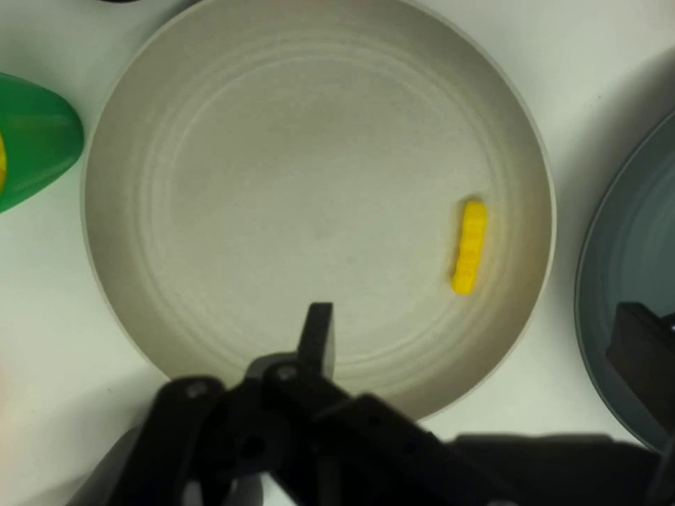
So how far away from us is the whitish plate at (312, 161) in this picture? Report lengths in centimeters.
Answer: 29.2 cm
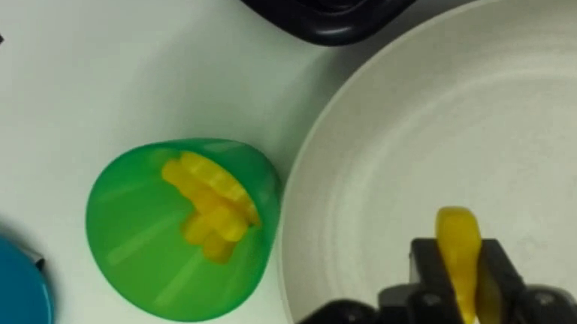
So how far away from us is the yellow chip at (458, 226) in this picture? Report lengths in centimeters.
Answer: 16.2 cm
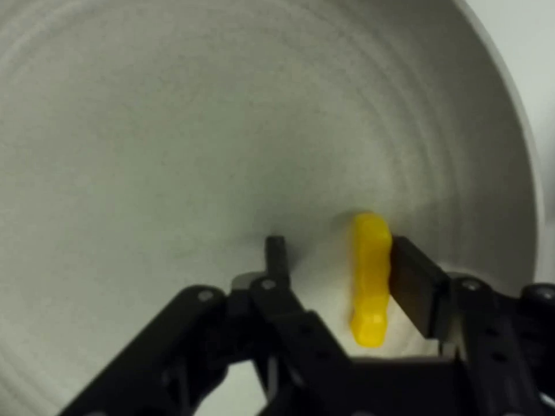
So how far away from us is the surface at (328, 360) in this picture? Report lengths in centimeters.
Answer: 8.8 cm
